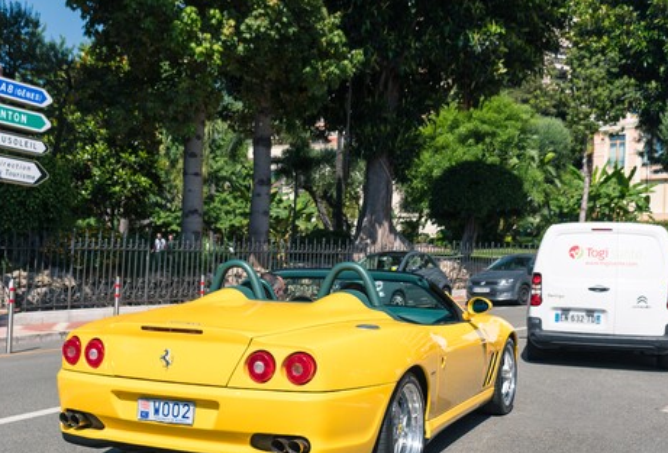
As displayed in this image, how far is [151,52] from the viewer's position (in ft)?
65.9

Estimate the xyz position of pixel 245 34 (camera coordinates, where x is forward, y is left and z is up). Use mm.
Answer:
(18274, 2019, 4407)

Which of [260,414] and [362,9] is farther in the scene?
[362,9]

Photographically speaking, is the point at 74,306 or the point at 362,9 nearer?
the point at 74,306

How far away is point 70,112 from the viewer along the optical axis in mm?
25605

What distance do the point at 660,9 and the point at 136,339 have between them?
1488 inches

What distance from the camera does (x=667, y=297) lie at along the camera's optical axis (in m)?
9.67

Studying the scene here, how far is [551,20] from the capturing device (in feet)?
82.4

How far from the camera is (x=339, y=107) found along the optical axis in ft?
88.0

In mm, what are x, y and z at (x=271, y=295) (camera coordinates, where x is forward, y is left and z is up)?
(5877, 461, -516)

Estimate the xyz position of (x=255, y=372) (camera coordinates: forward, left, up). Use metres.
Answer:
(4.12, 0.41, -0.76)

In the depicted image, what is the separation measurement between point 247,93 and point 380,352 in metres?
18.2

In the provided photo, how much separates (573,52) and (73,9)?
24.8m

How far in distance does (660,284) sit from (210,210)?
3182 centimetres

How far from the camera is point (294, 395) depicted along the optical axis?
4026 millimetres

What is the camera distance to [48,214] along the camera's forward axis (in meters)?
17.0

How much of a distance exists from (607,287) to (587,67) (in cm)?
2919

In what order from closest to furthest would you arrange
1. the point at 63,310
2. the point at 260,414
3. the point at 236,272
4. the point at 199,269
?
1. the point at 260,414
2. the point at 63,310
3. the point at 199,269
4. the point at 236,272

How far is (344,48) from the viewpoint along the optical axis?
20.8m

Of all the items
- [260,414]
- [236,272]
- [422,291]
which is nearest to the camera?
[260,414]

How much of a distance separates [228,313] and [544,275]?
6352mm

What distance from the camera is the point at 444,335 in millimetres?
5429

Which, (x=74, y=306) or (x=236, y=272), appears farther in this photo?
(x=236, y=272)
